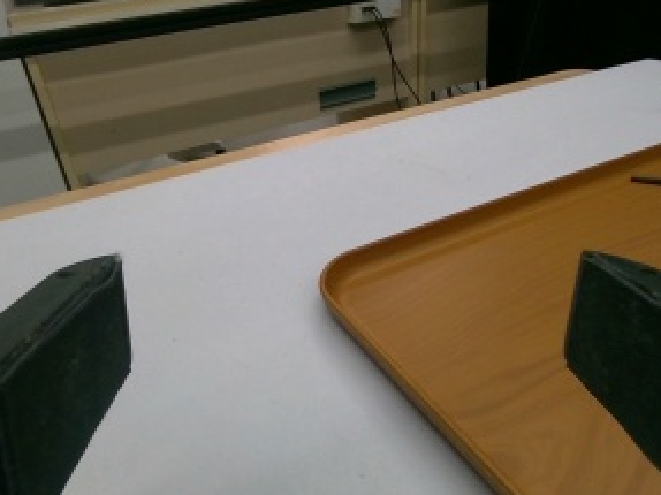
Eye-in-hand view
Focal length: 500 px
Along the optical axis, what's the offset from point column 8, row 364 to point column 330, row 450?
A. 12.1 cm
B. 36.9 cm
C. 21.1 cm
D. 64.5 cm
A. 12.1 cm
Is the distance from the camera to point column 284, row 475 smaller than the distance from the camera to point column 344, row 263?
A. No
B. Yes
B. Yes
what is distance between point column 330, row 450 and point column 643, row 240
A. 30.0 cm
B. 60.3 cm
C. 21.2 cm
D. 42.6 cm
C. 21.2 cm
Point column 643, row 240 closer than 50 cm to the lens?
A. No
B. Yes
B. Yes
